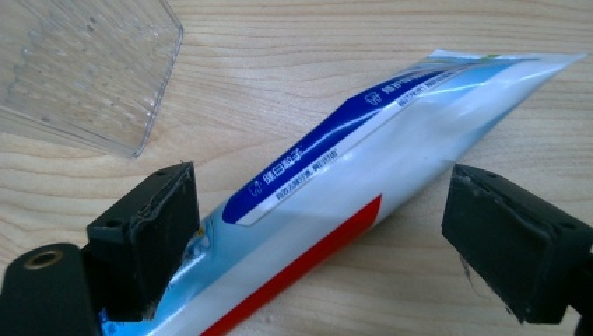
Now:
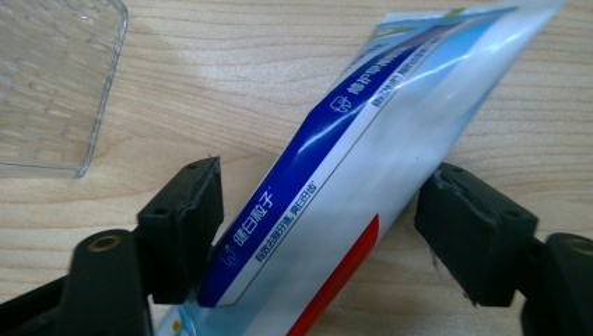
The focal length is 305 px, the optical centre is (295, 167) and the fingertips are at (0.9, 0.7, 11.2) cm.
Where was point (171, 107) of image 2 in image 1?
[214, 101]
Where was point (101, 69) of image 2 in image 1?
[160, 72]
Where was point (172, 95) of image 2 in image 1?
[216, 92]
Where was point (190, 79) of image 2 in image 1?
[233, 79]
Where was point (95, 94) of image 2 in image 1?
[154, 91]
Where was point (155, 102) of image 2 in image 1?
[201, 97]
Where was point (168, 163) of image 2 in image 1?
[209, 145]
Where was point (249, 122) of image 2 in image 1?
[280, 112]
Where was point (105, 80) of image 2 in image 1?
[162, 80]
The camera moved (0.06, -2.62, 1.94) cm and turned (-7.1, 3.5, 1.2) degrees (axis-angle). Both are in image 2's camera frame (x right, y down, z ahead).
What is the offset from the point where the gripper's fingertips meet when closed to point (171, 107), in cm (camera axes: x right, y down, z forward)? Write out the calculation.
In image 1: (214, 101)
Lens distortion: small
Without the rotation = (214, 101) rotated by (7.1, -3.5, -1.2) degrees = (189, 60)
Shift in y = 60 - 107 = -47 px
Pixels from centre = 60 - 167 = -107 px
Depth = (focal length × move down - pixels from centre × move ahead) / shift = (305 × (-2.62) - (-107) × 1.94) / (-47) = (-799.1 - (-207.58)) / (-47) = -591.52 / (-47) = 12.6 cm
Right of the camera = (x - centre x) × depth / focal length = (171 - 295) × 12.6 / 305 = -5.1 cm
Down from the camera = (y - centre y) × depth / focal length = (107 - 167) × 12.6 / 305 = -2.5 cm
Offset = (right, down, depth) - fingertips = (-5.1, -2.5, 12.6) - (0.9, 0.7, 11.2) = (-6.0, -3.2, 1.4) cm
If I closed now, would that point be between the fingertips? no
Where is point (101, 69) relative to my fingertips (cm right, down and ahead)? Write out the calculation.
In image 1: (160, 72)
Lens distortion: small
Without the rotation = (160, 72) rotated by (7.1, -3.5, -1.2) degrees = (127, 28)
Shift in y = 28 - 69 = -41 px
Pixels from centre = 28 - 167 = -139 px
Depth = (focal length × move down - pixels from centre × move ahead) / shift = (305 × (-2.62) - (-139) × 1.94) / (-41) = (-799.1 - (-269.66)) / (-41) = -529.44 / (-41) = 12.9 cm
Right of the camera = (x - centre x) × depth / focal length = (101 - 295) × 12.9 / 305 = -8.2 cm
Down from the camera = (y - centre y) × depth / focal length = (69 - 167) × 12.9 / 305 = -4.1 cm
Offset = (right, down, depth) - fingertips = (-8.2, -4.1, 12.9) - (0.9, 0.7, 11.2) = (-9.1, -4.8, 1.7) cm
If I closed now, would that point be between the fingertips? no
